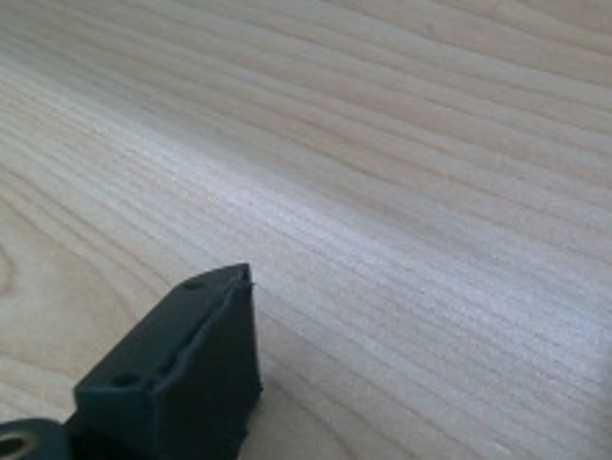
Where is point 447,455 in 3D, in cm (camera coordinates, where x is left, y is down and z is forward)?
(-2.4, 3.8, 9.8)

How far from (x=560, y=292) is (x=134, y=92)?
0.354 ft

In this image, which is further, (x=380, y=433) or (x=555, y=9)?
(x=555, y=9)

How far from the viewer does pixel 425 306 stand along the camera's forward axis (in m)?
0.113

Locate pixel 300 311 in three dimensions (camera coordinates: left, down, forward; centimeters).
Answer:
(0.1, 1.6, 11.6)

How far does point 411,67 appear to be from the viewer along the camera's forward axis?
0.149 meters

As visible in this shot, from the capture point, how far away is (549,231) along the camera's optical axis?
4.68 inches

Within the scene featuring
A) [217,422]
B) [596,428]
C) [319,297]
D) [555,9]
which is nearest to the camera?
[217,422]

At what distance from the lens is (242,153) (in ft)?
0.455

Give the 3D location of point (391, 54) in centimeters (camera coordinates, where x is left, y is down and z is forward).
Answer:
(-2.2, -4.4, 15.2)

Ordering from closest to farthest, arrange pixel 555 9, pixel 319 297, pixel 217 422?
pixel 217 422
pixel 319 297
pixel 555 9

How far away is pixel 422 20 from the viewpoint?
0.157 metres

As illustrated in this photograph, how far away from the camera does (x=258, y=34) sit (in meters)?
0.160

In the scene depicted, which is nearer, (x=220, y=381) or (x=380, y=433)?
(x=220, y=381)

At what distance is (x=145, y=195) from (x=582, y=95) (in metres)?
0.103

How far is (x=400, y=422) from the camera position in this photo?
10.2cm

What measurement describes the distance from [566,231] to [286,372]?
63 mm

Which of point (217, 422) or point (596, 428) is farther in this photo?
point (596, 428)

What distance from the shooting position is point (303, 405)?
10.6 centimetres

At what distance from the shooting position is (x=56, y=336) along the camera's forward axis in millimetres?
119

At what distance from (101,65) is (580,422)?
0.136 m

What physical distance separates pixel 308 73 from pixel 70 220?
63 mm
